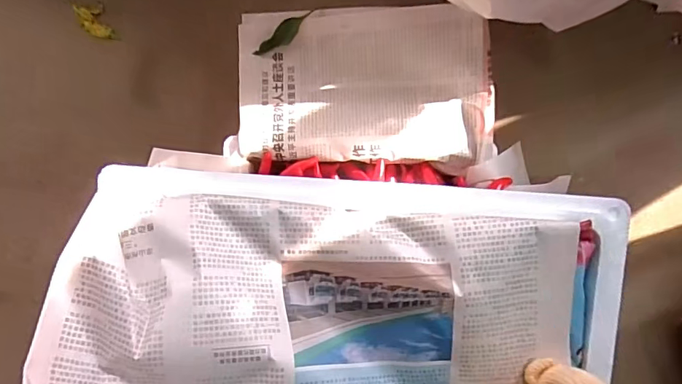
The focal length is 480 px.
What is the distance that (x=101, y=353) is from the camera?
30.3cm

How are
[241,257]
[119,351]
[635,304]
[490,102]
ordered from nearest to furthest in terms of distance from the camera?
[119,351] < [241,257] < [490,102] < [635,304]

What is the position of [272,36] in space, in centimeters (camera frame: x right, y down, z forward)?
(-7.6, -17.0, 54.0)

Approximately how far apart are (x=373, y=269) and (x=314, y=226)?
51 millimetres

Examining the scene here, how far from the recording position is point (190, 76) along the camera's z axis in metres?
0.691

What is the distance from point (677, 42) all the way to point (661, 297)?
34.1 cm

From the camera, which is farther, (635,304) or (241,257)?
(635,304)

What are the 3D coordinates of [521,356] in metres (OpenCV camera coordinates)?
(0.131, 0.121, 0.349)

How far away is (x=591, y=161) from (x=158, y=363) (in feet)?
2.077

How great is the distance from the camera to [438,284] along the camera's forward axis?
0.331 meters

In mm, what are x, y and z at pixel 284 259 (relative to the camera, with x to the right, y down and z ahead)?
(-40, 49, 339)

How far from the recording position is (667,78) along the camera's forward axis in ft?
2.224

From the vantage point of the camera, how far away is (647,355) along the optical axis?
2.143 feet

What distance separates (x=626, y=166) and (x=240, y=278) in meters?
0.592

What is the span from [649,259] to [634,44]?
0.286 metres

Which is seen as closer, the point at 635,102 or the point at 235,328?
the point at 235,328

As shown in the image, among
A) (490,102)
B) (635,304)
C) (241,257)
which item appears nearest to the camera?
(241,257)

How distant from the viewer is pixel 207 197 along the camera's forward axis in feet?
1.117

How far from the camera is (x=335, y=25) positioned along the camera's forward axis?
0.539 m

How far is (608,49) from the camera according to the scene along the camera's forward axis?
2.149 feet

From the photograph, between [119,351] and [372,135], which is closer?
[119,351]

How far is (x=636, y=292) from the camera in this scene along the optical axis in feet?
2.159
